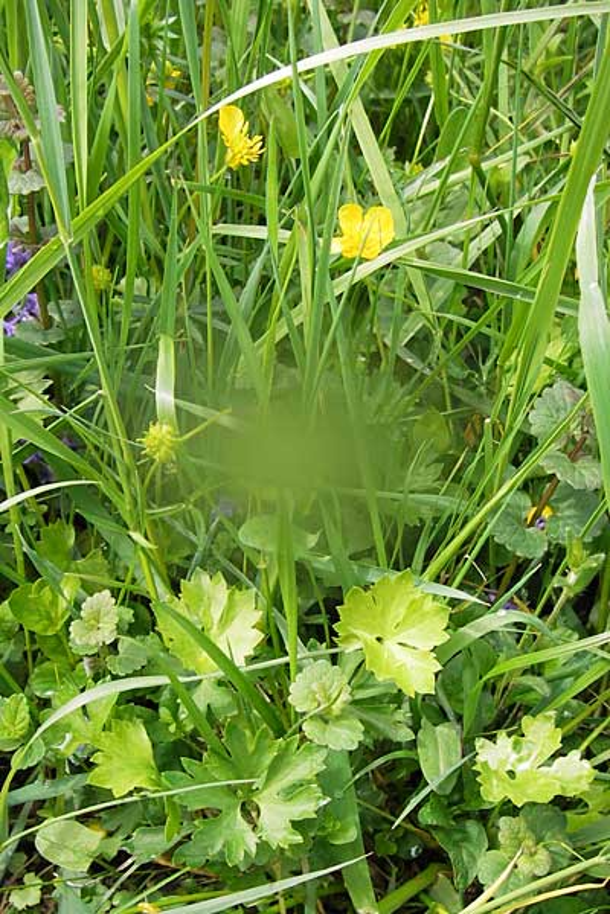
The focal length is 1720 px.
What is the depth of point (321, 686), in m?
0.625
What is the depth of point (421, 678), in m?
0.617
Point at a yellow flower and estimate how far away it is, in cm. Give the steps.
Location: (238, 137)
Opposite edges: (226, 105), (247, 163)
Size in pixels = √((247 - 226)² + (163 - 105)²) = 62 px
Actual size ≈ 2.6 cm
Depth = focal length · actual size / size in pixels = 1720 · 2.6 / 62 = 72.1 cm
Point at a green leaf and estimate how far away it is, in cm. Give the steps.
Location: (260, 795)
Opposite edges: (176, 853), (317, 747)
Size in pixels = √((317 - 176)² + (853 - 747)²) = 176 px
Actual size ≈ 6.4 cm
Depth = focal length · actual size / size in pixels = 1720 · 6.4 / 176 = 62.5 cm
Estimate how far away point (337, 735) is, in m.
0.622
